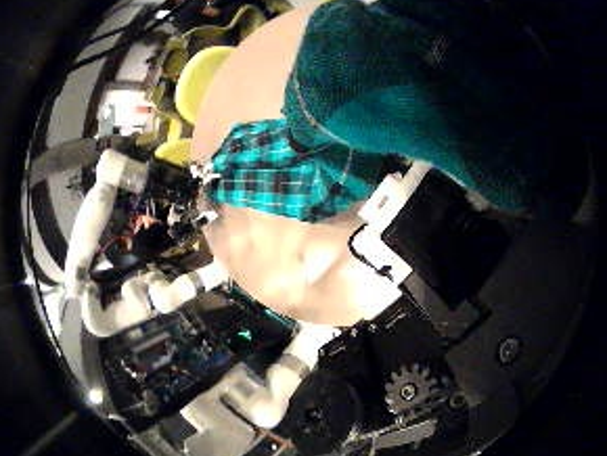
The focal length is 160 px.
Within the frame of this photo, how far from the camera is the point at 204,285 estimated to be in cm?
53.3

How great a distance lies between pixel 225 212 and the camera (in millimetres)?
456

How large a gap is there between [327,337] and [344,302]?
202 millimetres

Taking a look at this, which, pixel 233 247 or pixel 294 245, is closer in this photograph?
pixel 294 245

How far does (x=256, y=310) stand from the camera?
1.945 ft

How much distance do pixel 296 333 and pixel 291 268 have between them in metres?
0.311

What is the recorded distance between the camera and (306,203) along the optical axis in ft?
0.934

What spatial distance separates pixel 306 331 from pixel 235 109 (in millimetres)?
681

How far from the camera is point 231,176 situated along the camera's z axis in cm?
37.4

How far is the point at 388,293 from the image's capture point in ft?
0.860

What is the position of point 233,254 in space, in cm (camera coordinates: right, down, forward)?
(-22.2, 8.5, 47.8)

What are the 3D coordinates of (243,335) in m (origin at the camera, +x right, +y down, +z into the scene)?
(-0.222, 0.402, 0.503)

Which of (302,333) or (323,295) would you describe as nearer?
(323,295)

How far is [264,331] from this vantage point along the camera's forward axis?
0.540 m

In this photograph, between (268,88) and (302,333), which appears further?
(302,333)

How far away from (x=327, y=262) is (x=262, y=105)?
15.39 inches

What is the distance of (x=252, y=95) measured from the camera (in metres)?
0.316
